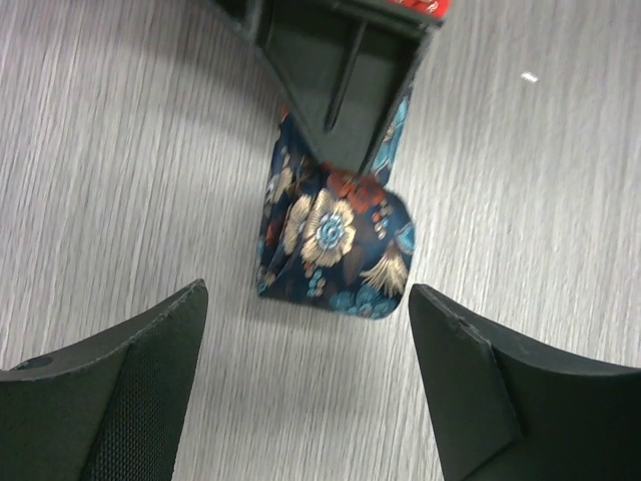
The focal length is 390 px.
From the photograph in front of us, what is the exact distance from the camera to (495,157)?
214mm

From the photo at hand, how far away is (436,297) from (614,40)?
213mm

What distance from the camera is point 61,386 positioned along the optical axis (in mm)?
61

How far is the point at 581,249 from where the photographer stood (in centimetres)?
21.8

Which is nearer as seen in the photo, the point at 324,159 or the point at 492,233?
the point at 324,159

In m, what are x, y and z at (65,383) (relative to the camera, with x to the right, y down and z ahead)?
(-0.041, 0.022, 0.062)

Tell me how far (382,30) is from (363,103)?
28 millimetres

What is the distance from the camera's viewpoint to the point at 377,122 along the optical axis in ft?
0.544

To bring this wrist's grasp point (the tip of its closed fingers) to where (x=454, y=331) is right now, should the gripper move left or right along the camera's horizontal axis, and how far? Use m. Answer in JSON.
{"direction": "right", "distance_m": 0.038}

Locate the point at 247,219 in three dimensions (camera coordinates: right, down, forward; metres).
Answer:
(-0.037, -0.011, 0.196)

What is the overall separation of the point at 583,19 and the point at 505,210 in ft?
0.401

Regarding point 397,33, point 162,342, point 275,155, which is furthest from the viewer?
point 275,155

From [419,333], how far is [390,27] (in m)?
0.106

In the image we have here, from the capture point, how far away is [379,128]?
167mm

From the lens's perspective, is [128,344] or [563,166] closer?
[128,344]

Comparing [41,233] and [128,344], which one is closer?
[128,344]

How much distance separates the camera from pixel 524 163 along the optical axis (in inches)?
8.50

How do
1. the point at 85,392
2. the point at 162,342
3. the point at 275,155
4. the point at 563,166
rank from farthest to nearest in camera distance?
the point at 563,166, the point at 275,155, the point at 162,342, the point at 85,392

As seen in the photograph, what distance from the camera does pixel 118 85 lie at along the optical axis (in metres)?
0.192

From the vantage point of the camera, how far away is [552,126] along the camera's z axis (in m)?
0.219

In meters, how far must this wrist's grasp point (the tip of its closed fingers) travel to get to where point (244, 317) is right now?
0.060

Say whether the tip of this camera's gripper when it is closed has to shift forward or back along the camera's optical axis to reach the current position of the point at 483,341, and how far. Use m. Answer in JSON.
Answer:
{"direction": "back", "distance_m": 0.060}

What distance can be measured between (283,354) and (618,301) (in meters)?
0.190

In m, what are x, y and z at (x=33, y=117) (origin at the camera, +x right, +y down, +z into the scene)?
(-0.138, -0.060, 0.186)

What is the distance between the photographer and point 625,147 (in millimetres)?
224

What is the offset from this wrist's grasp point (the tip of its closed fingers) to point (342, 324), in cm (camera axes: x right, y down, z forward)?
(1.4, 2.3, 5.1)

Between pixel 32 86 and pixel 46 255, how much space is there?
0.267 feet
